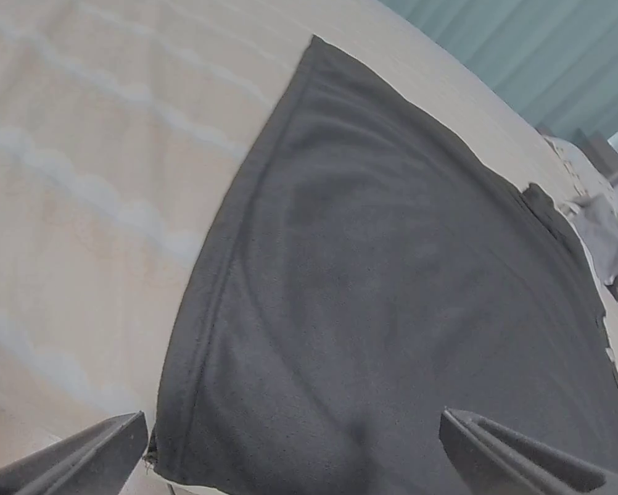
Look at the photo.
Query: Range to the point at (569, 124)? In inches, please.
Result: Around 57.3 inches.
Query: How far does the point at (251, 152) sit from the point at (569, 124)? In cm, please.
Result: Around 206.0 centimetres.
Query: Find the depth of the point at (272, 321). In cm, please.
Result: Around 14.4 centimetres.
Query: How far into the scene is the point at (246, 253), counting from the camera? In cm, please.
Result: Around 15.5 centimetres.
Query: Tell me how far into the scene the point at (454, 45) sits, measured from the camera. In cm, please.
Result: Around 135.3 centimetres.
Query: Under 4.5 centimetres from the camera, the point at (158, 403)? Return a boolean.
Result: False
